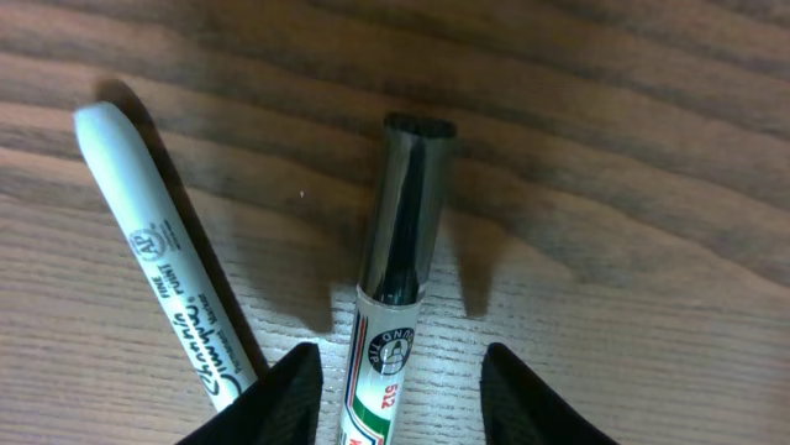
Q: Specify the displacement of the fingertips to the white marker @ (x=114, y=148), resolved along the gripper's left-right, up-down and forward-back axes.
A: 5.5 centimetres left, 5.1 centimetres up and 0.6 centimetres forward.
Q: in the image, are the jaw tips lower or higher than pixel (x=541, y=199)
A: Lower.
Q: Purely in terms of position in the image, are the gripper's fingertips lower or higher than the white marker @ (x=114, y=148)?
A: Lower.
